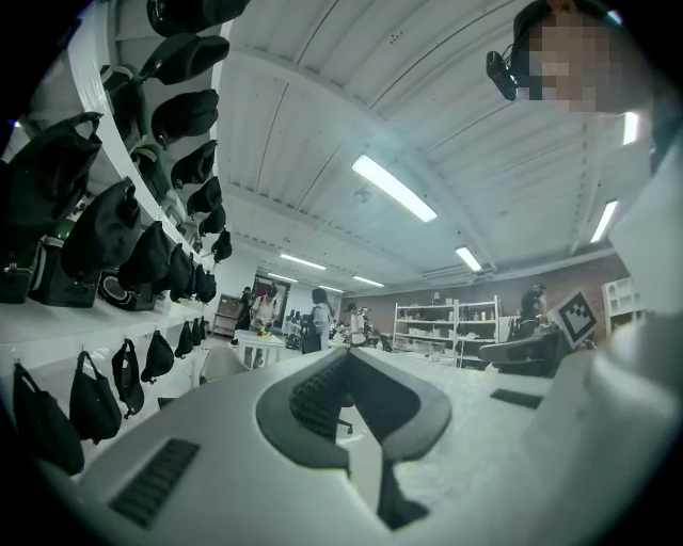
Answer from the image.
Q: How far is the surface at column 275, row 153 from where the picture was taken? Measure in meters.
A: 1.59 m
Q: How far is the surface at column 485, row 328 from where the picture was taken? Measure in meters.
A: 2.93 m
Q: How far is the surface at column 233, row 144 from where the picture was taken? Measure in meters.
A: 1.42 m
Q: How far is the surface at column 251, row 321 from where the picture was taken? Measure in meters.
A: 2.48 m
Q: How far is the surface at column 350, row 257 from where the picture was taken? Measure in meters.
A: 4.30 m
Q: How far is the surface at column 345, row 417 from where the picture was taken? Measure in meters.
A: 1.59 m
Q: Compute the depth of the surface at column 398, row 324 in camera coordinates. Measure in meters.
A: 4.91 m
